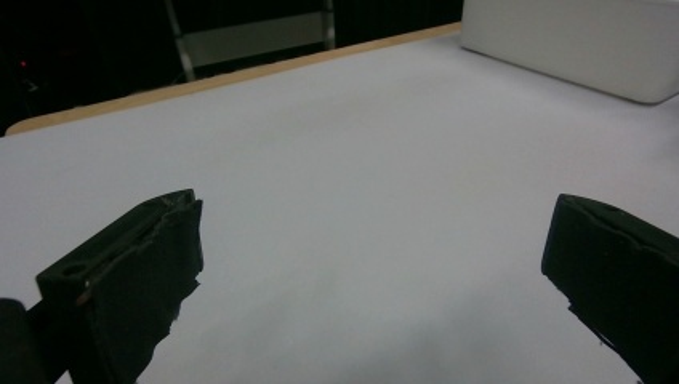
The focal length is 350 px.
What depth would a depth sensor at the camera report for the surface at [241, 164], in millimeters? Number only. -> 293
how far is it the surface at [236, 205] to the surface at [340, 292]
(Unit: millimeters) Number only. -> 106
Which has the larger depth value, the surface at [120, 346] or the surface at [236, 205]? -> surface at [236, 205]
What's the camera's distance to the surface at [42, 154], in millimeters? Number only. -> 315
